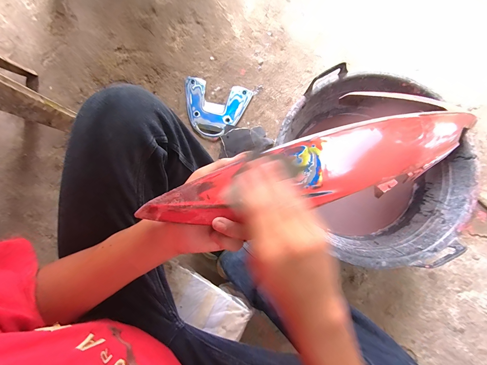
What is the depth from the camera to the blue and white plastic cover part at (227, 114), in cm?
73.8
